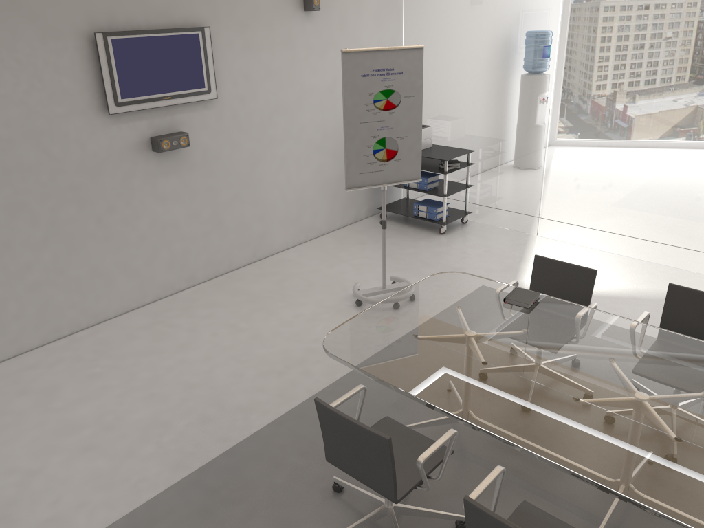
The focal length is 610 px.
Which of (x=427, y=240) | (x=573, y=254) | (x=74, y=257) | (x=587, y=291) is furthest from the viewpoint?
(x=427, y=240)

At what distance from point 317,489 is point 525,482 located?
111 cm

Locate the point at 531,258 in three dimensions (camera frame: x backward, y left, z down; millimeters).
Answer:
(-6114, -1803, -59)

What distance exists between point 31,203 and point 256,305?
1905 mm

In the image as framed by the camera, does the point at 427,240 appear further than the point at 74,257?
Yes

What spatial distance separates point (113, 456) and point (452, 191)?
14.7 ft

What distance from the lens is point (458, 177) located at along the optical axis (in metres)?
7.14

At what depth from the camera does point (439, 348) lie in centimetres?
318

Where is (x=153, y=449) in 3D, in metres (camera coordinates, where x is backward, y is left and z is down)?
(-3.61, 1.17, 1.10)

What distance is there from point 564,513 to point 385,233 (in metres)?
2.65

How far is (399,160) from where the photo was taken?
490 centimetres

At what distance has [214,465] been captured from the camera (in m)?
3.46

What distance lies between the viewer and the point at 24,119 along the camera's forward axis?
4.26 meters

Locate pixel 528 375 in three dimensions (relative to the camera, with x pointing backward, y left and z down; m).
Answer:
(-2.94, -0.85, 0.54)

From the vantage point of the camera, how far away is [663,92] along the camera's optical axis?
541cm

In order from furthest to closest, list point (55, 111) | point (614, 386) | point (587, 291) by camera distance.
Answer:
point (55, 111) > point (587, 291) > point (614, 386)

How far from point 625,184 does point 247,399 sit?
415 centimetres

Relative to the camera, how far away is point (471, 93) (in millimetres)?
6683

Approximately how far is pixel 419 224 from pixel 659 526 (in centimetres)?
456

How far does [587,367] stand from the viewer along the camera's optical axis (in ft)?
9.80

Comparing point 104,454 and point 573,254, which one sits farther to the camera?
point 573,254

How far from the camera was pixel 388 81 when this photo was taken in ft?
15.2

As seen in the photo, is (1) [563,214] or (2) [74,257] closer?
(2) [74,257]
